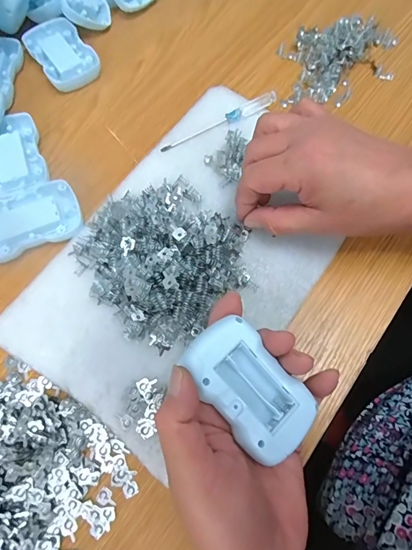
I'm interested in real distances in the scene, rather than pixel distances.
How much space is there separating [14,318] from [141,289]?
107mm

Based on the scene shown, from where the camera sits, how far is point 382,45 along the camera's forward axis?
39.4cm

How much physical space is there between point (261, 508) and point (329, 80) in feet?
1.226

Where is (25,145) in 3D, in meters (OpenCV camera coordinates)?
(-0.168, -0.120, 0.338)

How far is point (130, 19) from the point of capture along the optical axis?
1.338 feet

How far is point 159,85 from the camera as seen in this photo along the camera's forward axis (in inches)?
14.88

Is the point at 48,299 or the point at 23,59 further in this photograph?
the point at 23,59

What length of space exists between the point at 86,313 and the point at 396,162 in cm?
24.3

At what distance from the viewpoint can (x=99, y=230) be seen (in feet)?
0.988

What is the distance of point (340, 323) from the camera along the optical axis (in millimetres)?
286

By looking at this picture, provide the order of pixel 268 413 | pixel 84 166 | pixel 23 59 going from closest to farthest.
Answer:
pixel 268 413 < pixel 84 166 < pixel 23 59

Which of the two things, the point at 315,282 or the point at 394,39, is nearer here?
the point at 315,282

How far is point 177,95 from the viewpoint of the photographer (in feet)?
1.232

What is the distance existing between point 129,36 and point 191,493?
1.433ft

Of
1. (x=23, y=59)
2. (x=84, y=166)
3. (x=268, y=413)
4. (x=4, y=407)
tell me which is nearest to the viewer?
(x=268, y=413)

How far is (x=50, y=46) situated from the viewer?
37.9cm

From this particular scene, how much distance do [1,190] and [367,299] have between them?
323 mm

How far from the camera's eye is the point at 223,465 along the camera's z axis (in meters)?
0.192

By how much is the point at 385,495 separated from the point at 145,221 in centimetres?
28.6

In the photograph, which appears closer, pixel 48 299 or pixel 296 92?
pixel 48 299

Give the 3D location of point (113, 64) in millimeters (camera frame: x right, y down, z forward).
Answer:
(-98, -222, 385)

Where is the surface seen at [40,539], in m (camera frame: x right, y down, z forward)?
(-0.108, 0.172, 0.237)

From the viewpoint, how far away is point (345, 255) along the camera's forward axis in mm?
307
